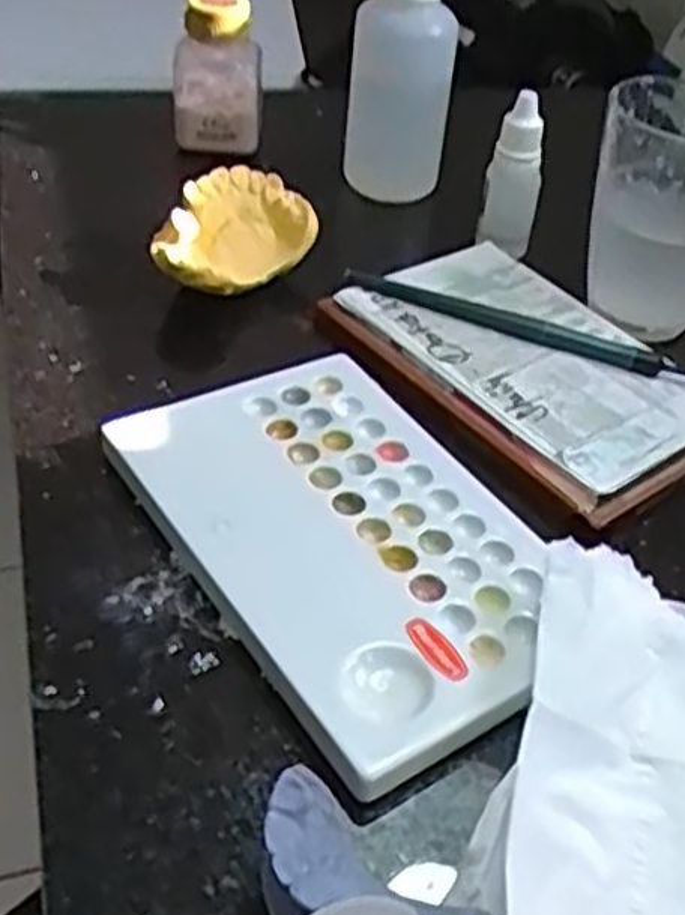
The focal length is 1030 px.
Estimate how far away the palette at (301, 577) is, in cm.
31.6
